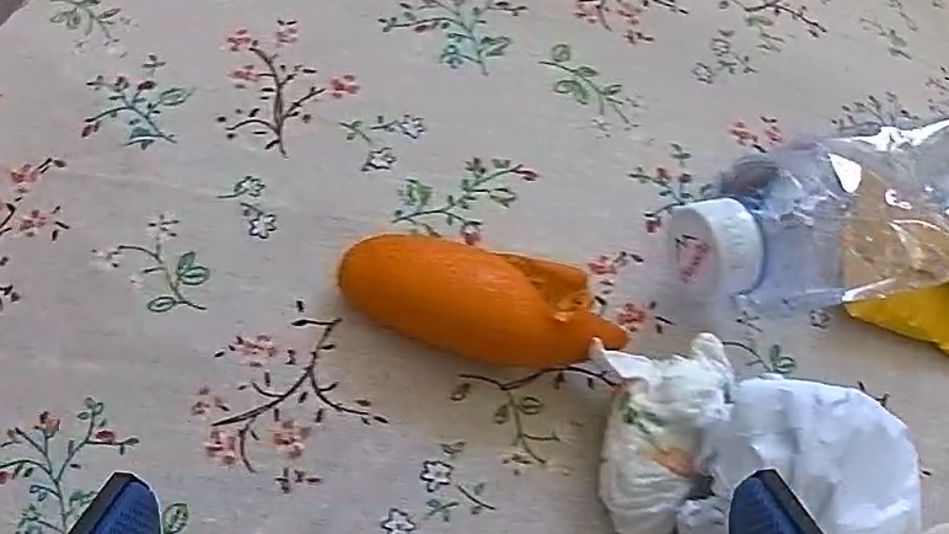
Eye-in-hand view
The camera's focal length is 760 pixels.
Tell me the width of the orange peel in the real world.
3.3 centimetres

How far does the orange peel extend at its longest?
8.9 centimetres

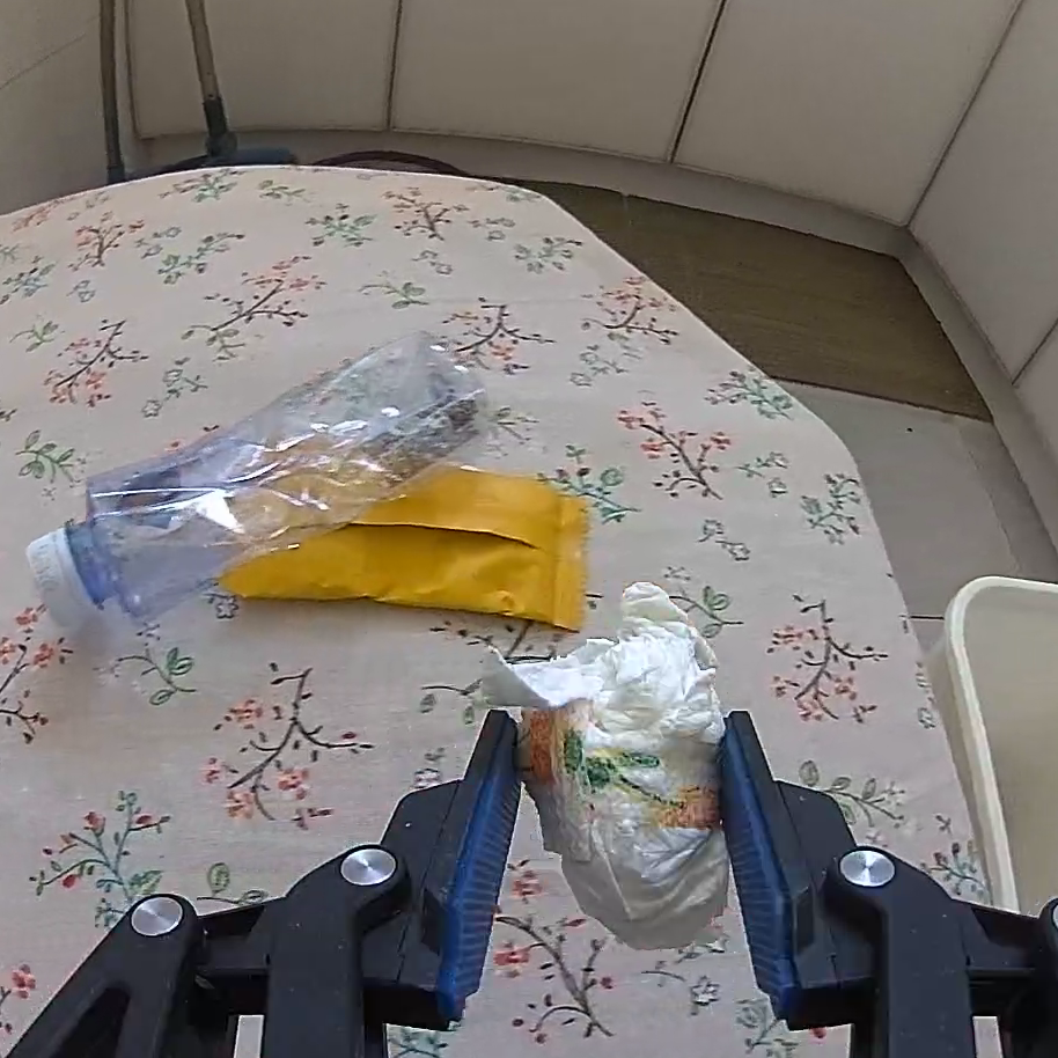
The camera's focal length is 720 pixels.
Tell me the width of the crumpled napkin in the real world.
3.1 centimetres

